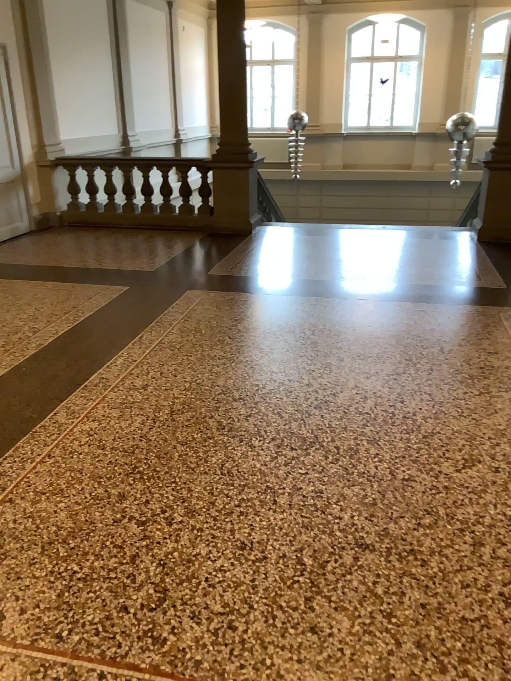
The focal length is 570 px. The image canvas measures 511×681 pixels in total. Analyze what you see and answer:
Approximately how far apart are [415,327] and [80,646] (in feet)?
10.1

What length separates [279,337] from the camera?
3922mm

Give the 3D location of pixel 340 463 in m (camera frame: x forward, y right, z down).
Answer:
(2.54, 0.39, 0.58)

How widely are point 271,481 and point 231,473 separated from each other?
0.60 ft

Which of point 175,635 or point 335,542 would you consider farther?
point 335,542

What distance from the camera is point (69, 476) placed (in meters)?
2.45

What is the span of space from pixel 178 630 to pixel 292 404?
4.89ft

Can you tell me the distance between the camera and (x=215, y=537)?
6.88 ft

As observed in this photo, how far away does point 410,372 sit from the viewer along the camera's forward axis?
11.1 ft

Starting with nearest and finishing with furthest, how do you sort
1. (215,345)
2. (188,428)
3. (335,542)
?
(335,542)
(188,428)
(215,345)

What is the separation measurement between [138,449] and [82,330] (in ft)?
5.60

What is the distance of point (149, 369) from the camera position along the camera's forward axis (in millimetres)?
3455

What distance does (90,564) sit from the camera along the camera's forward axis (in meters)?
1.97

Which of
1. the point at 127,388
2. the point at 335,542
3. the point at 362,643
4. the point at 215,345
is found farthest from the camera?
the point at 215,345

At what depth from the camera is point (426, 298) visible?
15.3 ft

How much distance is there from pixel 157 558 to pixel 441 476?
1244 mm

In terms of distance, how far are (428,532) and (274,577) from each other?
621mm

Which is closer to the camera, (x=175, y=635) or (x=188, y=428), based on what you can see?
(x=175, y=635)

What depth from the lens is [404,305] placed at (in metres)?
4.50

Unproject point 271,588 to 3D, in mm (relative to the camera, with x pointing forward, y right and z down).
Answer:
(1870, 56, 844)

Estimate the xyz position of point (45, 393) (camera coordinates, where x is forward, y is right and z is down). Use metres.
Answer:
(3.20, -1.18, 0.34)

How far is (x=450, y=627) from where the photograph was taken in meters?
1.72
